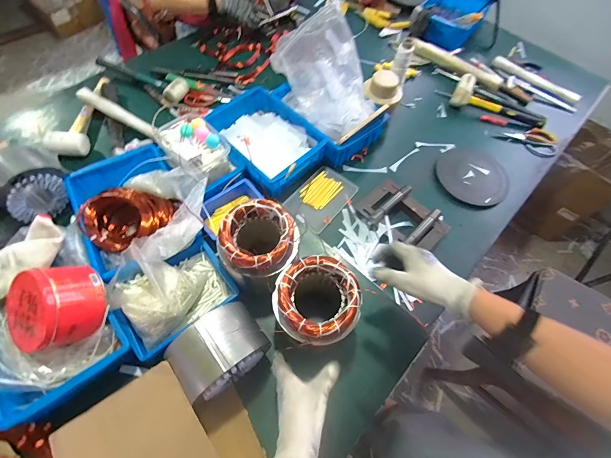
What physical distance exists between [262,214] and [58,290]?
35.1 cm

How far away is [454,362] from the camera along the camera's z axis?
54.29 inches

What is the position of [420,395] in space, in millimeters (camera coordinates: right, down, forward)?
(484, 703, 1345)

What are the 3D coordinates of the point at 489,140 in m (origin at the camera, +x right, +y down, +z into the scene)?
(0.571, -0.275, 0.990)

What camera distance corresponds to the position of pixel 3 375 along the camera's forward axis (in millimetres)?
504

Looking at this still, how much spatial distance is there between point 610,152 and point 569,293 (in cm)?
109.3

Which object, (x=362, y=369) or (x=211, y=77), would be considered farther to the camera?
(x=211, y=77)

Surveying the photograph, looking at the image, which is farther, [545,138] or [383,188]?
[545,138]

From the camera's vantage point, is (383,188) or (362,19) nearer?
(383,188)

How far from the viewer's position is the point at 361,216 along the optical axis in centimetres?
78.9

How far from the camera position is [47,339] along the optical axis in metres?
0.504

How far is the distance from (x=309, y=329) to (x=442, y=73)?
1037 millimetres

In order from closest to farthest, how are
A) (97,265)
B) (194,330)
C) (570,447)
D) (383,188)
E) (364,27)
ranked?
(194,330), (97,265), (383,188), (570,447), (364,27)

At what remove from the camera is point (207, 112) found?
0.938 m

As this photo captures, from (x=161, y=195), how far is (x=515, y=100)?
1.157m

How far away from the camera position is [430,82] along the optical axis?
3.541 feet

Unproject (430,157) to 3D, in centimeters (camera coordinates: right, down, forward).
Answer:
(36.6, -21.0, 93.4)

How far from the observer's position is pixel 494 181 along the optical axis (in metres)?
0.894

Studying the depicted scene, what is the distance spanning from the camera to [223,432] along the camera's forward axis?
54.9cm

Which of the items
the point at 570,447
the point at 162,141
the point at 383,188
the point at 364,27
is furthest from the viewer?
the point at 364,27

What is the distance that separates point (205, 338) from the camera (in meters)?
0.489

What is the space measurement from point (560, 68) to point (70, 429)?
168.7 cm

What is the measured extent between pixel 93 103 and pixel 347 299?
0.855 meters
